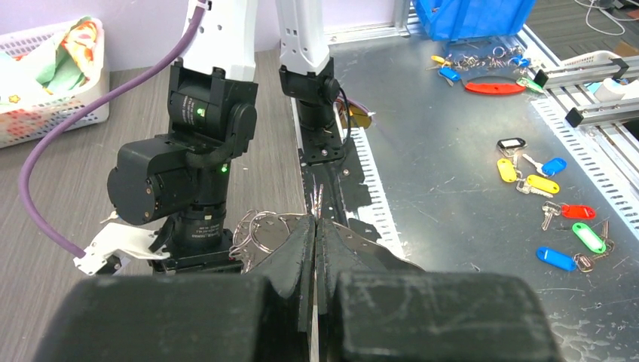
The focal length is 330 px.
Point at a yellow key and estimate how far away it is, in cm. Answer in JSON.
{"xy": [539, 182], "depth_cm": 52.1}
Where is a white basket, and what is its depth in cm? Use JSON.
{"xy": [29, 121], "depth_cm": 58.8}
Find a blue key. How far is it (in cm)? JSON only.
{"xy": [555, 165], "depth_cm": 54.0}
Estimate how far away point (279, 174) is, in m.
0.568
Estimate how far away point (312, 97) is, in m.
0.519
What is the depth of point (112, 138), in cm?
63.9
